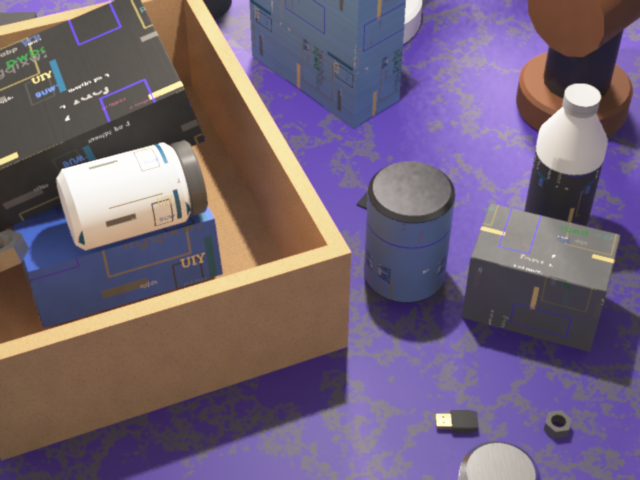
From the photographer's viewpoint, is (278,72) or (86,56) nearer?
(86,56)

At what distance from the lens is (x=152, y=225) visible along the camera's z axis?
95.1 centimetres

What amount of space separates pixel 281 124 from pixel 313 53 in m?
0.08

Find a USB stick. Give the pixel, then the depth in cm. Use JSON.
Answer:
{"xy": [458, 421], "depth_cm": 93.2}

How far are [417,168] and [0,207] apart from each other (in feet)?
1.17

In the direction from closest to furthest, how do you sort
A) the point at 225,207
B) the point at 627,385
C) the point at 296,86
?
the point at 627,385 < the point at 225,207 < the point at 296,86

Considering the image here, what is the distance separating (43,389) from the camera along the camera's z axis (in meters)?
0.88

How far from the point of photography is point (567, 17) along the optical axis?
1088mm

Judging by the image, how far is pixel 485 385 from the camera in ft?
3.17

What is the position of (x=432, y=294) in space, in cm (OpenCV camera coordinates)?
(10.0, 4.9, 102.8)

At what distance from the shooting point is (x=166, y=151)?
37.38 inches

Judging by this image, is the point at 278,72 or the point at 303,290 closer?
the point at 303,290

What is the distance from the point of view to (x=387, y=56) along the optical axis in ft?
3.80

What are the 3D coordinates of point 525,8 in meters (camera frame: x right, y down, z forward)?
(0.239, -0.269, 1.337)

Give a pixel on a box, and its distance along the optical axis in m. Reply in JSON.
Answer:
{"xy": [539, 276], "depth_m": 0.947}

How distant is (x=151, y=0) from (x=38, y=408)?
1.468 feet

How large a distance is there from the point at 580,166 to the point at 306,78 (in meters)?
0.34

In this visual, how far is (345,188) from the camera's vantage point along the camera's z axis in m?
1.13

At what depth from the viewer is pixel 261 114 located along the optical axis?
1.02 meters
